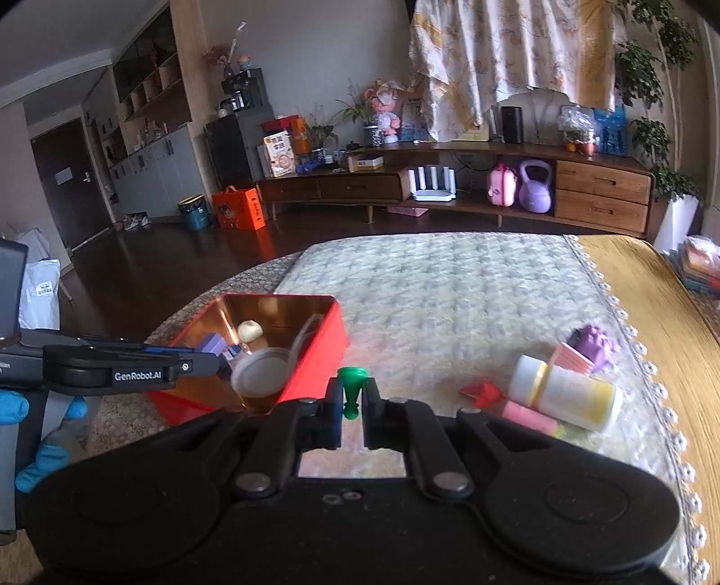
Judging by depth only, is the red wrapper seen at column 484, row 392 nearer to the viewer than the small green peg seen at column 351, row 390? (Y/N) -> N
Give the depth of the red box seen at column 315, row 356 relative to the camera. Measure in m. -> About 0.322 m
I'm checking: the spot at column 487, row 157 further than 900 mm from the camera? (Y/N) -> Y
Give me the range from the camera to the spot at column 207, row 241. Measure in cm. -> About 244.3 cm
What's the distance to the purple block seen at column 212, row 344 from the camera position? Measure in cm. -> About 25.3 cm
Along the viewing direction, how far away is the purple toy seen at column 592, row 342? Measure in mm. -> About 273 mm
